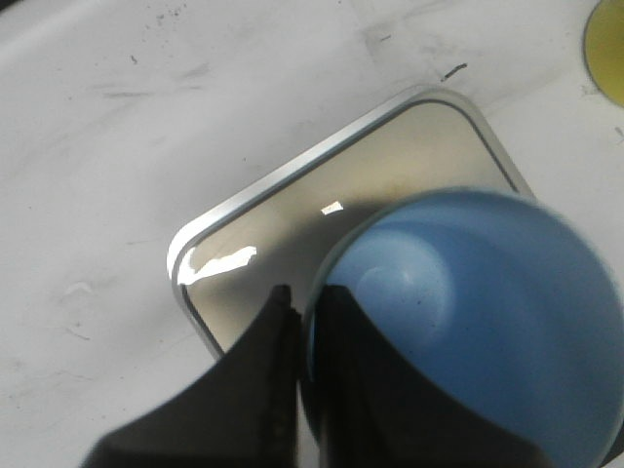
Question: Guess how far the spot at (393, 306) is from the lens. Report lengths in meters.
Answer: 0.180 m, roughly.

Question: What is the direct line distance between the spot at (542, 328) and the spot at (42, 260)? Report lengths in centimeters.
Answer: Just about 20.5 cm.

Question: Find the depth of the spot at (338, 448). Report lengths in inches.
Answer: I'd estimate 3.0 in.

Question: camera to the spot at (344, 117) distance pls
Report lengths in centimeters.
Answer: It's 22.8 cm away.

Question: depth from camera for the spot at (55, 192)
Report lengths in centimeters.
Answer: About 22.0 cm.

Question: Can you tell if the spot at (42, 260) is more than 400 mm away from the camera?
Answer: no

